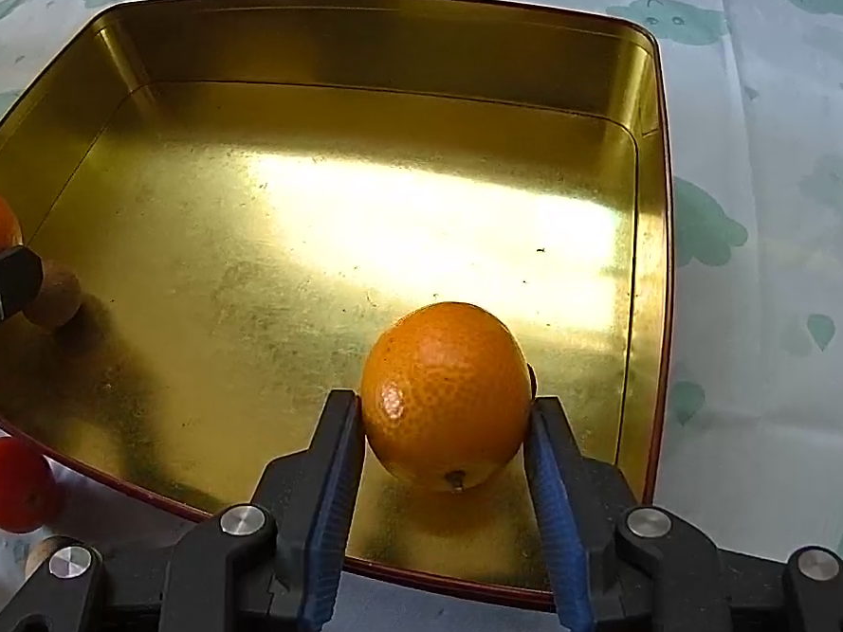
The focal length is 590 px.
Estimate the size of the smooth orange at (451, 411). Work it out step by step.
Physical size ≈ 3.7 cm
Edges: (417, 309), (477, 487)
Apparent size = sqrt((477 - 417)^2 + (487 - 309)^2) = 188 px
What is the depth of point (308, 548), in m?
0.073
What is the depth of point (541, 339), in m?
0.173
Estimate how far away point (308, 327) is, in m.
0.179
